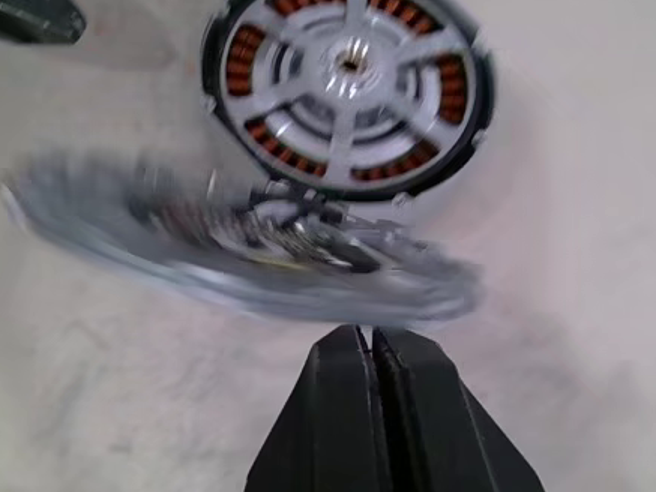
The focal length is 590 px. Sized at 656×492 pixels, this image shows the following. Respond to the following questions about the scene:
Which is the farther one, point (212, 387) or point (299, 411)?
point (212, 387)

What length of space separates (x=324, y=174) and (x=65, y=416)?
4.36 inches

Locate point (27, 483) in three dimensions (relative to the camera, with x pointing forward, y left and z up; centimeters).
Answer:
(17.3, 9.2, -7.3)

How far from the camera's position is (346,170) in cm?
18.0

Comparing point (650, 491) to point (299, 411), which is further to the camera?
point (650, 491)

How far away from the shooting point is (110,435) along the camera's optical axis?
18.1 centimetres

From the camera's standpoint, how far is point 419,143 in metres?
0.184

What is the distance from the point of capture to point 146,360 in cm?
18.8

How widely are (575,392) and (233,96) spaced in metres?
0.149

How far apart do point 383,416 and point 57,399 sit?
145 millimetres

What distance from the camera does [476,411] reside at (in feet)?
0.234

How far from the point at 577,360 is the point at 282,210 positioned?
116mm

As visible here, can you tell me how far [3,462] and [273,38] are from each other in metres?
0.156

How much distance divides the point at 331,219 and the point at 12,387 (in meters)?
0.114

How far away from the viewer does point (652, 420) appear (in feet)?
0.654

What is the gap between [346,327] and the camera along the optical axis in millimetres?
94

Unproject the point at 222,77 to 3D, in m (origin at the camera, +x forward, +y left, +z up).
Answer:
(0.185, 0.032, 0.052)

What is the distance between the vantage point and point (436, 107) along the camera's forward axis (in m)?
0.186

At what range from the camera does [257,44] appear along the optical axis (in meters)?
0.188

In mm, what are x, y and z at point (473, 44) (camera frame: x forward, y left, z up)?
(192, -46, 63)
